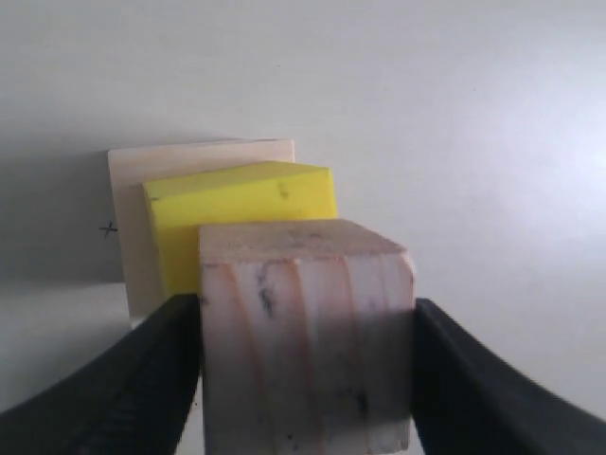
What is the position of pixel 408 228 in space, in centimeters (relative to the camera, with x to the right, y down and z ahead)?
(7.9, 1.7, 34.3)

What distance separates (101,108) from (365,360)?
0.213m

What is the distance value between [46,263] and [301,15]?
0.677ft

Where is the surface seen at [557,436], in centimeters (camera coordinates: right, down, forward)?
(3.5, 3.1, 6.4)

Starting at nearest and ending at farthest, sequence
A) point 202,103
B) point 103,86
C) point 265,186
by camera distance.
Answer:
point 265,186 < point 103,86 < point 202,103

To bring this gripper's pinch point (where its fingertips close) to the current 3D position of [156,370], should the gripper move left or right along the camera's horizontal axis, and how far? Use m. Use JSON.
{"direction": "left", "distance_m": 0.029}

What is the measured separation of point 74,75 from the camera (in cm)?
24.9

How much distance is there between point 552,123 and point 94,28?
34.0cm

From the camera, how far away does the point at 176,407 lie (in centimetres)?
10.0

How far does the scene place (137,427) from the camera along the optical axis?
0.078 meters

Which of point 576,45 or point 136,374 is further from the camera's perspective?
point 576,45

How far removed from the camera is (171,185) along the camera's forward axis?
0.547ft

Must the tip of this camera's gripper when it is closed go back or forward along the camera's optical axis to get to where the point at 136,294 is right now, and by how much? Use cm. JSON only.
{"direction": "forward", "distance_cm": 7.8}

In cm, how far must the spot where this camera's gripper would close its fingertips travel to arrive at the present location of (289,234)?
2.6

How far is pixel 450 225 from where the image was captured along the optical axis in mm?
357

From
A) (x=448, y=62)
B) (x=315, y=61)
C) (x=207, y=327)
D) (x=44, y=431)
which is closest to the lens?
(x=44, y=431)

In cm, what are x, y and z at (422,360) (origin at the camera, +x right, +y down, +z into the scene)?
(2.7, 3.4, 10.3)

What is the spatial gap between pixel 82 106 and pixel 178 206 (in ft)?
0.486

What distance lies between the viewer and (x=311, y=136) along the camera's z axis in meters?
0.304

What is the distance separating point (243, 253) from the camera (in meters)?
0.108

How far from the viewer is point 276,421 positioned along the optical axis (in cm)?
10.4

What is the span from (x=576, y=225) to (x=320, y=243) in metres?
0.371

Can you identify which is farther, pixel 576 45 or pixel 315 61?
pixel 576 45

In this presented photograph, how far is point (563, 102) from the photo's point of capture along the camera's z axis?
381 mm

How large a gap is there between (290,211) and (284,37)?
0.171 m

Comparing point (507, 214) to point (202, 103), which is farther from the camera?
point (507, 214)

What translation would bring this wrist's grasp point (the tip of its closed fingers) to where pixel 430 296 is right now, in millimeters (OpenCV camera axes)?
(97, 37, 239)
